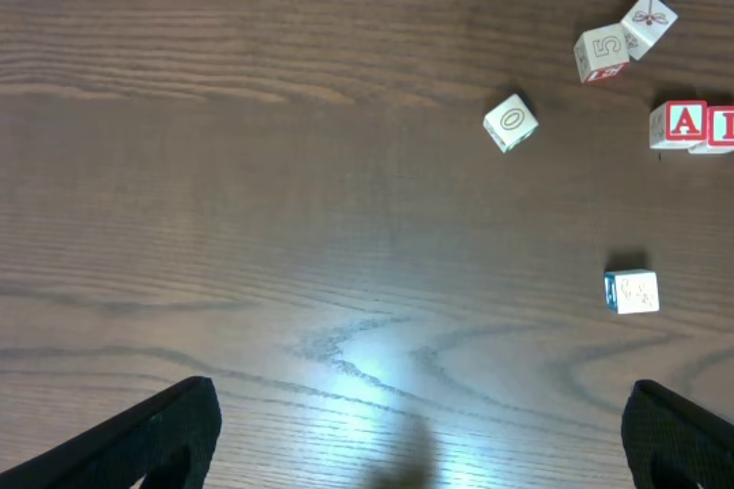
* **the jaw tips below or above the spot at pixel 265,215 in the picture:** below
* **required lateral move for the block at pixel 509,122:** right
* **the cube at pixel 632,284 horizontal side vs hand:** right
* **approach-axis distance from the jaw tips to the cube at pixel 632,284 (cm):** 21.6
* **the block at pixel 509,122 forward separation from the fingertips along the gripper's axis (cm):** 27.6
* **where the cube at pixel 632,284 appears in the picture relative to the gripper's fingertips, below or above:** above
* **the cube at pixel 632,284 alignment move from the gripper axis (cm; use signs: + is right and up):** [16.4, -10.1]
